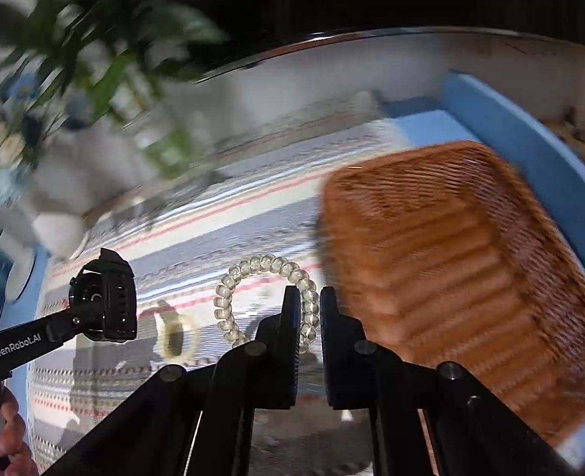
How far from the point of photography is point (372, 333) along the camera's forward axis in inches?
6.53

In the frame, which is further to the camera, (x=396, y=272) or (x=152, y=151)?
(x=152, y=151)

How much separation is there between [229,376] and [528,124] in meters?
0.380

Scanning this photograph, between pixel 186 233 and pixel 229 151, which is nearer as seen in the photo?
pixel 186 233

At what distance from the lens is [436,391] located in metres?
0.062

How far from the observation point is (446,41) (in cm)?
33.0

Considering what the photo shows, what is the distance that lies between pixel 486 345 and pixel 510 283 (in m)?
0.067

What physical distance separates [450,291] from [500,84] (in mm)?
520

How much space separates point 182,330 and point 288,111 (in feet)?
1.182

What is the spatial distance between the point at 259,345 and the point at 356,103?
432 mm

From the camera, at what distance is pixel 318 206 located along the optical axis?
0.325 m

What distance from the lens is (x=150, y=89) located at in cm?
26.6

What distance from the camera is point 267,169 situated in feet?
1.271

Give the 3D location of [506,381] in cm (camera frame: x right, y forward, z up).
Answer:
(17.2, 15.3, -12.3)

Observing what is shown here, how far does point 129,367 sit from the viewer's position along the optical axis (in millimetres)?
257

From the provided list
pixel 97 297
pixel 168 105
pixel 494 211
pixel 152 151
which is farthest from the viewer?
pixel 152 151

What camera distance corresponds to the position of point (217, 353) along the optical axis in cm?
24.9

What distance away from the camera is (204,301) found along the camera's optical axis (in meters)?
0.288

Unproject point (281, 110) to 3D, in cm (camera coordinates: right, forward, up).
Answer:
(-1.9, 41.8, 20.7)

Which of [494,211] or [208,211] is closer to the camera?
[494,211]

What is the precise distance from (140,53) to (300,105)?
269mm

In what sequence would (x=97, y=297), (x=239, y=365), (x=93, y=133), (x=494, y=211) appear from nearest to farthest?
(x=239, y=365) → (x=97, y=297) → (x=494, y=211) → (x=93, y=133)

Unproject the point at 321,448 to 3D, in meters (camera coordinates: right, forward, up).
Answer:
(0.021, 0.178, -0.174)
